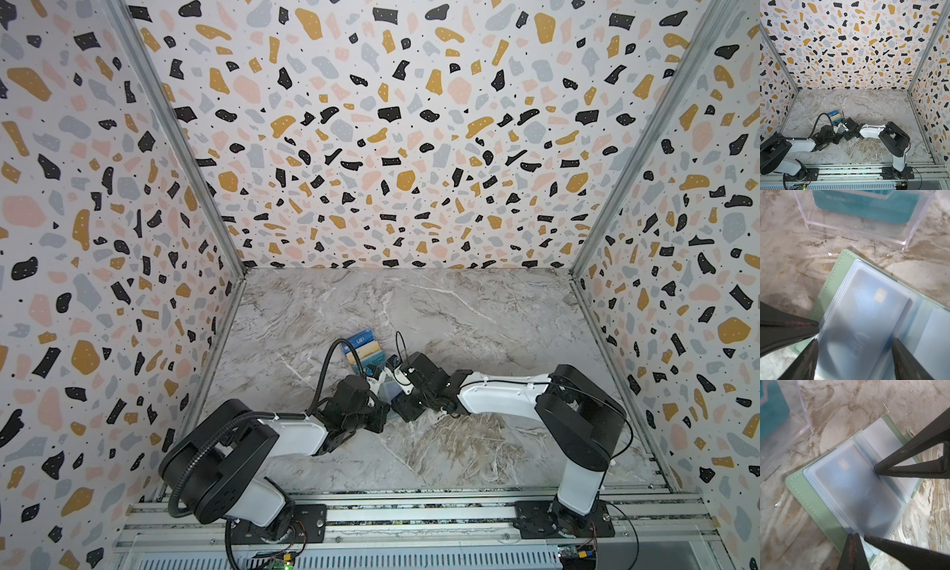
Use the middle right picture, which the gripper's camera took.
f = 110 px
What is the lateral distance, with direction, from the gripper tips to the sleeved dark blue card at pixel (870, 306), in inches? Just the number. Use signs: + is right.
0.6
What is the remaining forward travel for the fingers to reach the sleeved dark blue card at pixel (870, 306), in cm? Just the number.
1.7
